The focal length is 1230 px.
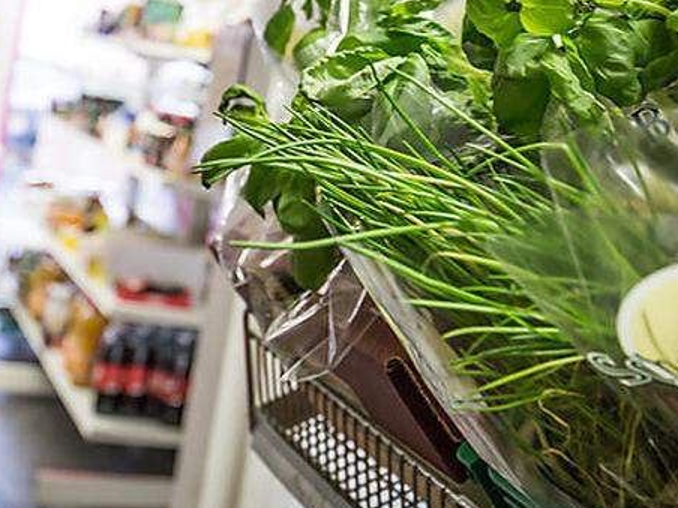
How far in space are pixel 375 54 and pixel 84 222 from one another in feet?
17.1

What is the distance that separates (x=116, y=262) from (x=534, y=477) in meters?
4.22

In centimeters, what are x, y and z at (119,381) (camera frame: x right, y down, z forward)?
(-82, 47, 461)

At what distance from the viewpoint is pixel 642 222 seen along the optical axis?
48 cm

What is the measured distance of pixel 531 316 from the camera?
0.54 meters

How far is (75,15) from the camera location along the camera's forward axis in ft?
27.6

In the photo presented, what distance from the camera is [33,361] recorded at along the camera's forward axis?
649 centimetres

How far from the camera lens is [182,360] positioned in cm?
465

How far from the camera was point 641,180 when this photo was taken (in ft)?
1.60

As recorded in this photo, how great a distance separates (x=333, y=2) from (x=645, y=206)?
1.37ft

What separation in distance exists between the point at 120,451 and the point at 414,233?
16.2 ft

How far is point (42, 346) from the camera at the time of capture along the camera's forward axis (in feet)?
18.4

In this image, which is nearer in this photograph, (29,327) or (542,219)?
(542,219)

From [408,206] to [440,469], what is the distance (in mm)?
191

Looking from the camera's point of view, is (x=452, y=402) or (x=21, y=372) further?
(x=21, y=372)

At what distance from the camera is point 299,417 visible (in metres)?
0.97

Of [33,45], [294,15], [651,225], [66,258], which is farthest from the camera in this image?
[33,45]

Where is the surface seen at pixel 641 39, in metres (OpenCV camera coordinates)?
(0.14, -0.10, 0.59)

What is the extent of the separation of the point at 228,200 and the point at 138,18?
461 cm

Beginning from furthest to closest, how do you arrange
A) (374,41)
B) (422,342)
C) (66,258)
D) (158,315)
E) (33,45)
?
(33,45) → (66,258) → (158,315) → (374,41) → (422,342)

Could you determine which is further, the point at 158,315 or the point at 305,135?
the point at 158,315

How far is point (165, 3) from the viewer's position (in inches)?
205

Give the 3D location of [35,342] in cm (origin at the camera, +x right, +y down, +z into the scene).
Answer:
(-143, 41, 577)
